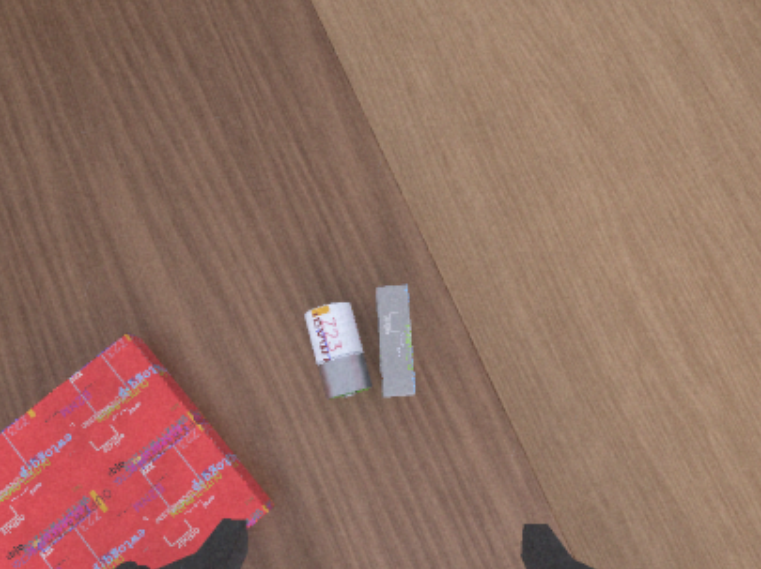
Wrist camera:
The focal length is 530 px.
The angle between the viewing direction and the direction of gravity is 13°.
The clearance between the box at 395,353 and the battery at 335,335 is 7 millimeters.
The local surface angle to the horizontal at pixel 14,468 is 0°.
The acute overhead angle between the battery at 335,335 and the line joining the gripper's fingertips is 74°.
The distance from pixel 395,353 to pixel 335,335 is 42 millimeters.
